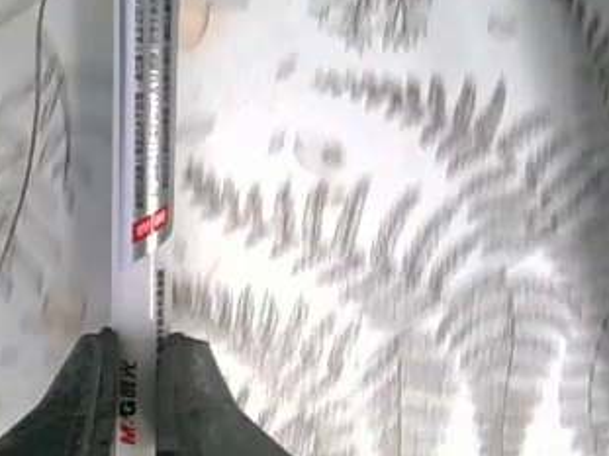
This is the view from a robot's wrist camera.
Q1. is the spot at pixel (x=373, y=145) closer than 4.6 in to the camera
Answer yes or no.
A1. no

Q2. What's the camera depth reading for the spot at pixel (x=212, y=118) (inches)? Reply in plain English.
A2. 6.0 in from the camera.

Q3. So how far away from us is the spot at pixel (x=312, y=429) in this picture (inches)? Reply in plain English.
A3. It's 6.7 in away.

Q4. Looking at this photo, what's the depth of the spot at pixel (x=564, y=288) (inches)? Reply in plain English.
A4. It's about 6.8 in away.

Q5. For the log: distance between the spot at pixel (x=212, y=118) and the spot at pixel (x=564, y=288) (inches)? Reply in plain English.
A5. My estimate is 3.0 in.

